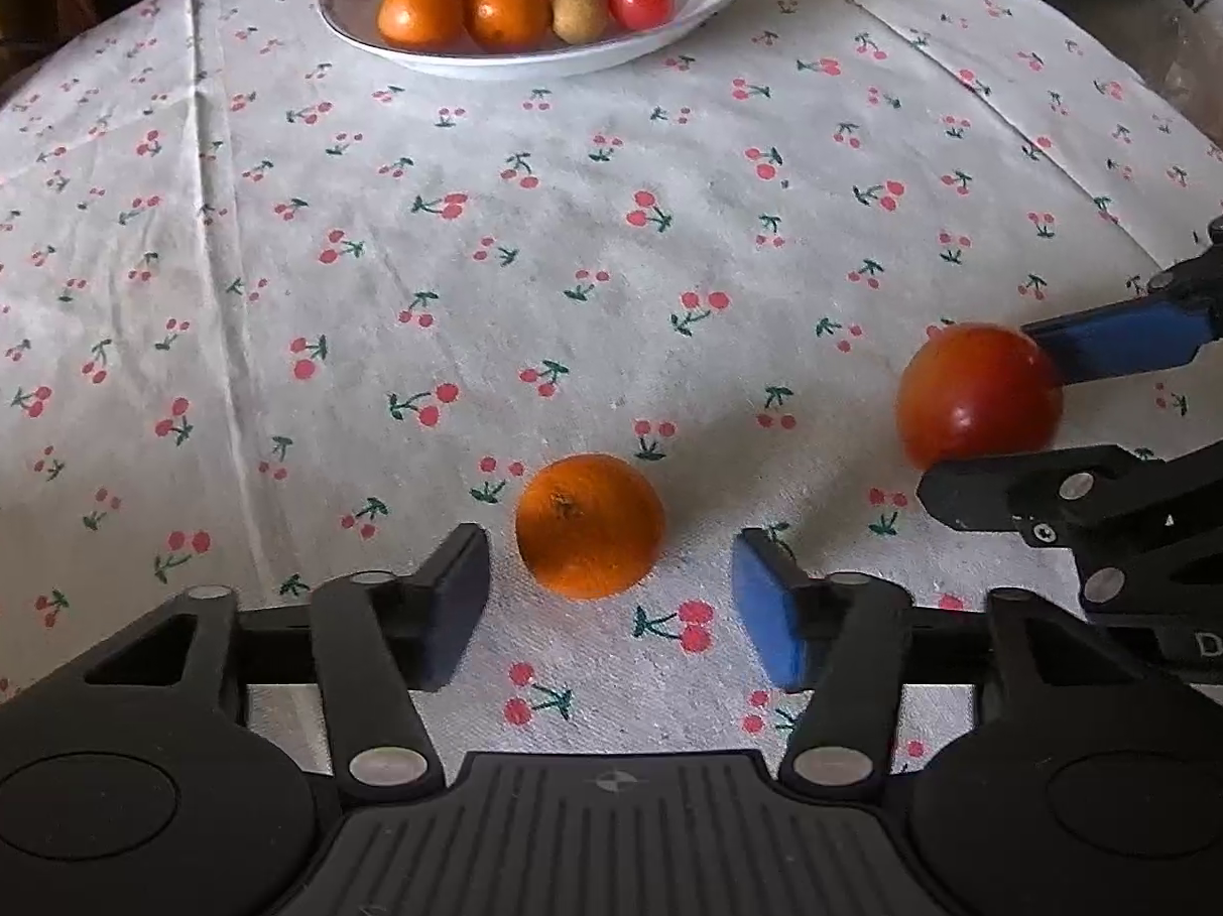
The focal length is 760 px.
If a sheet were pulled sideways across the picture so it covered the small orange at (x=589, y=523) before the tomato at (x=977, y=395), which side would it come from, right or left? Left
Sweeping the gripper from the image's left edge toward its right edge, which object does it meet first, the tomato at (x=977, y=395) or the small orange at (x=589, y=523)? The small orange
